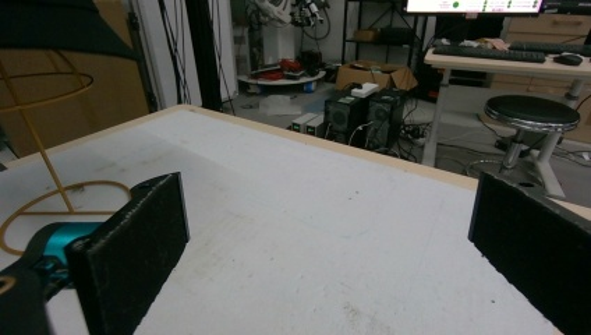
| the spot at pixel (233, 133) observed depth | 26.2 inches |
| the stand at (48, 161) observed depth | 15.2 inches |
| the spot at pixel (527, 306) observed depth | 11.7 inches |
